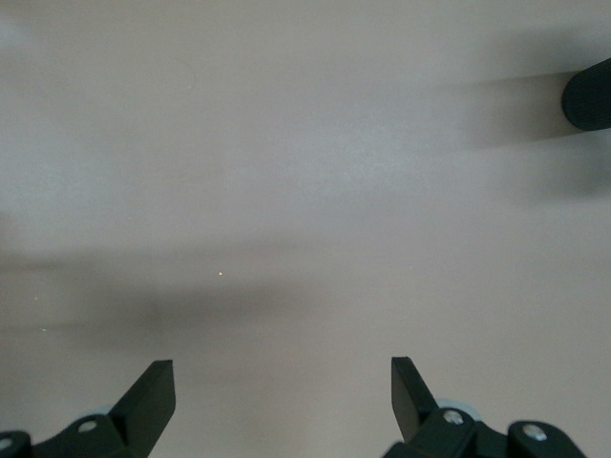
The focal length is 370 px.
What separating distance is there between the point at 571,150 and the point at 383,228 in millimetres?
323

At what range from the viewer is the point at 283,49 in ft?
1.87

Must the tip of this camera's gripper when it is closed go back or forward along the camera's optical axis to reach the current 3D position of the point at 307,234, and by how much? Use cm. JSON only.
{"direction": "forward", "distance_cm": 43.5}

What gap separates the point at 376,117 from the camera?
22.81 inches

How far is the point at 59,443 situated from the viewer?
103 mm

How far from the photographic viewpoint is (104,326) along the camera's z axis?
61.7 centimetres

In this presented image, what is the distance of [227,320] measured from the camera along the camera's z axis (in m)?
0.61

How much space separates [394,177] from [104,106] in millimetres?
473

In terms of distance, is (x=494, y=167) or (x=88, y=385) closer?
(x=494, y=167)

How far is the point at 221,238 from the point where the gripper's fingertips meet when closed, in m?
0.46

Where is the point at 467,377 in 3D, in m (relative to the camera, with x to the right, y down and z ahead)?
(0.271, 0.250, 0.623)

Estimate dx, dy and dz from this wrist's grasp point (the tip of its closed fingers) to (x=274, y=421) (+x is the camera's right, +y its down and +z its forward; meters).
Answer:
(-0.047, 0.269, 0.470)

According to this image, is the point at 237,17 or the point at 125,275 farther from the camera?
the point at 125,275

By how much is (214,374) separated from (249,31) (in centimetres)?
56.0

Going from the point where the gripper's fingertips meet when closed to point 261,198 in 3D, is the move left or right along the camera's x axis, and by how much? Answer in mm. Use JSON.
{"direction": "left", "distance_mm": 64}

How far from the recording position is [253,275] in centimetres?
60.7

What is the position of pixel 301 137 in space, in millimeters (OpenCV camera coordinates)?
(-11, -146, 583)

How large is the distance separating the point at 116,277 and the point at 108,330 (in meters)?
0.09

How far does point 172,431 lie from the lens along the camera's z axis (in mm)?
636

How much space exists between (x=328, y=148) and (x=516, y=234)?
0.34m

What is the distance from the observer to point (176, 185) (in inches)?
23.31

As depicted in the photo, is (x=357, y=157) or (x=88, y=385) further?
(x=88, y=385)

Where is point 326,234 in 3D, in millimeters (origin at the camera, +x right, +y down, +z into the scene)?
(29, 6, 599)

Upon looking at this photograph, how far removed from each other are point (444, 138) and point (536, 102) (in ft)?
0.51

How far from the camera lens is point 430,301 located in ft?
2.00
